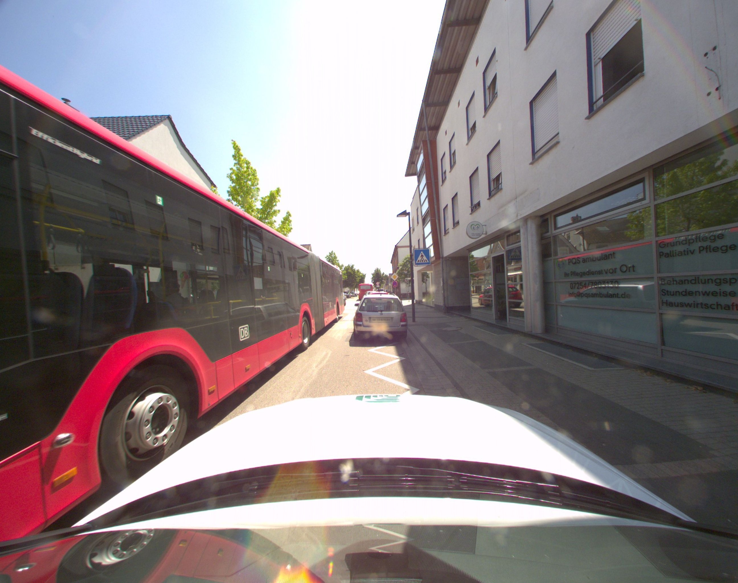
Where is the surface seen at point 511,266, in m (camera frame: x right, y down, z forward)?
(4.45, -0.76, 8.95)

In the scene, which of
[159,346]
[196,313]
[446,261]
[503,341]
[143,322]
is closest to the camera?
[159,346]

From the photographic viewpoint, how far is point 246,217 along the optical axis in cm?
444

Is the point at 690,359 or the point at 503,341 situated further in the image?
the point at 503,341

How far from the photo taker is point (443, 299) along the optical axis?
15764mm

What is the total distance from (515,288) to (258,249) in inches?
317

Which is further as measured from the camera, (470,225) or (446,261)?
(446,261)

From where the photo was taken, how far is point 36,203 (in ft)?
5.79

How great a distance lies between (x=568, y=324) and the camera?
6419 millimetres

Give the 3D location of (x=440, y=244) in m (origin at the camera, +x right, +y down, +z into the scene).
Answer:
(3.81, -2.54, 15.85)

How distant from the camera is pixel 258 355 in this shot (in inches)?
176

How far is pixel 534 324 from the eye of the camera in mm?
7218

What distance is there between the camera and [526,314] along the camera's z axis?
7.60m

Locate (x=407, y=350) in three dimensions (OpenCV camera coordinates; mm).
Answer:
(839, 1546, 7087)

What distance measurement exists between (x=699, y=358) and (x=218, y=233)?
6.90 m

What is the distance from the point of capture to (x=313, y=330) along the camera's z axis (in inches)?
333

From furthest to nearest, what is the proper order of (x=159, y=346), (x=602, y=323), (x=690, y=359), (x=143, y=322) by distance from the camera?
(x=602, y=323) → (x=690, y=359) → (x=143, y=322) → (x=159, y=346)

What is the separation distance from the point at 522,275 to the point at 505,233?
2.30 meters

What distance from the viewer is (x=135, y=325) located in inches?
104

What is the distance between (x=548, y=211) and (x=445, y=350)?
4.23 meters

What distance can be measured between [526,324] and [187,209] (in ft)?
26.1

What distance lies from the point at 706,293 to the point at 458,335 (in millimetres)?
5485

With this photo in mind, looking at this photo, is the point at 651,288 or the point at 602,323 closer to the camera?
the point at 651,288
